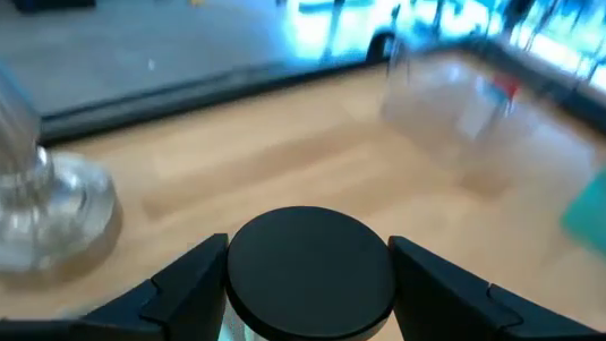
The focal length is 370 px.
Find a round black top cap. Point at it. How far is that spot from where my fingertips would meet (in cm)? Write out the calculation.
Where the fingertips would meet: at (305, 251), depth: about 11.0 cm
Round black top cap: at (309, 289), depth: about 9.0 cm
Forward = object depth - fingertip depth = 9.0 - 11.0 = -2.0 cm
Right of the fingertips: about -0.1 cm
Down from the fingertips: about 0.6 cm
Total distance = sqrt(forward^2 + right^2 + down^2) = sqrt((-2.0)^2 + (-0.1)^2 + 0.6^2) = 2.1 cm
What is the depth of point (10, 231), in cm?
29.7
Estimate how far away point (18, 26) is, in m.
2.237
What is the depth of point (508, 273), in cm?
37.4
